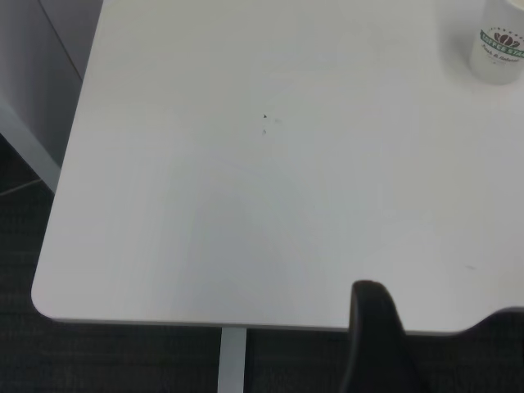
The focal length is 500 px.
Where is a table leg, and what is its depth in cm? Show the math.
Position in the image: (232, 360)
Opposite edges: (219, 359), (244, 361)
Size in the image = √((244 - 219)² + (361 - 359)²) = 25 px
Real size ≈ 6.3 cm
Distance = focal length · real size / size in the image = 500 · 6.3 / 25 = 126.0 cm
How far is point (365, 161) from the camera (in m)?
0.540
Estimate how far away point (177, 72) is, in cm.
60.0
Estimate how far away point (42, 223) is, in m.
1.495
